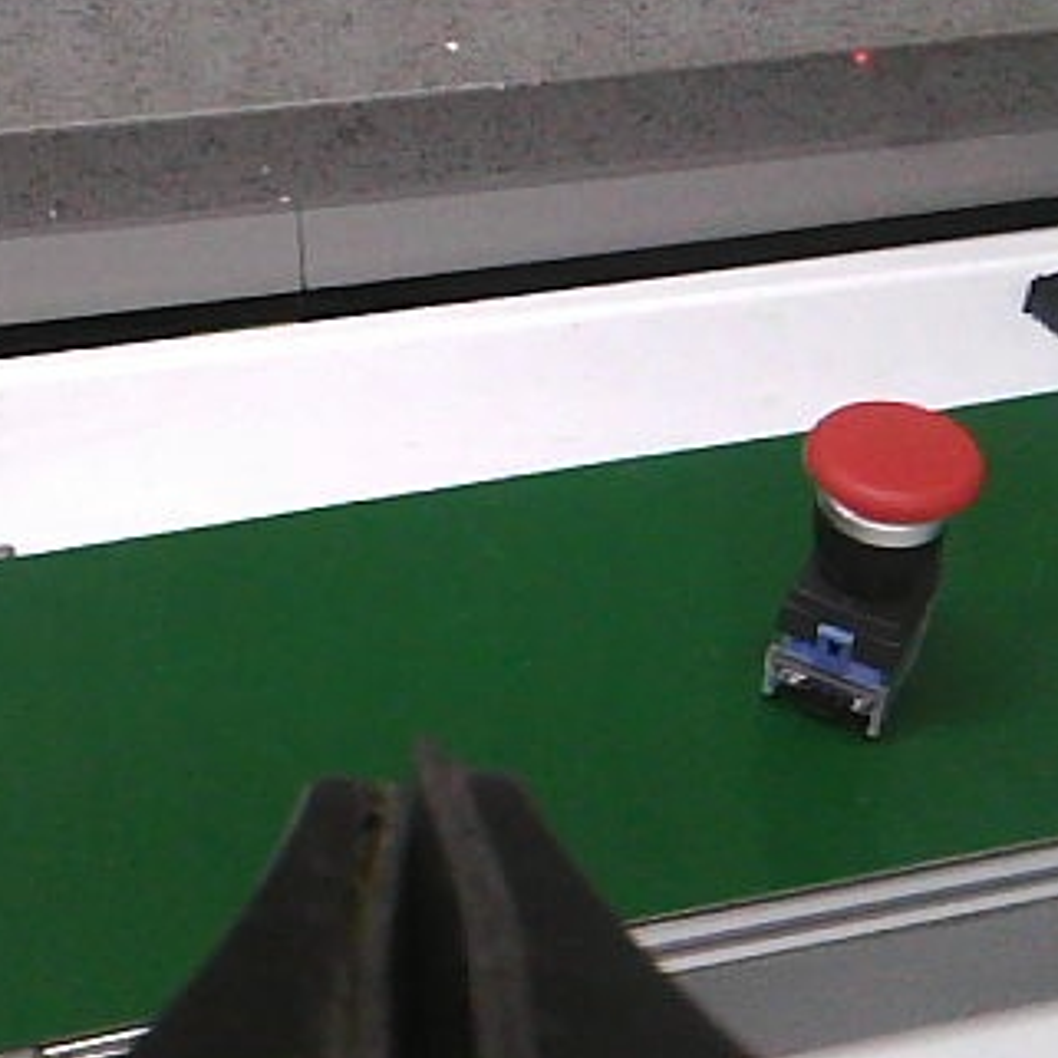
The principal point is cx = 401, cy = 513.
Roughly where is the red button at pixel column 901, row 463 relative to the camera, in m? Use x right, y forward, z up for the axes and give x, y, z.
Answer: (0.107, 0.347, 0.011)
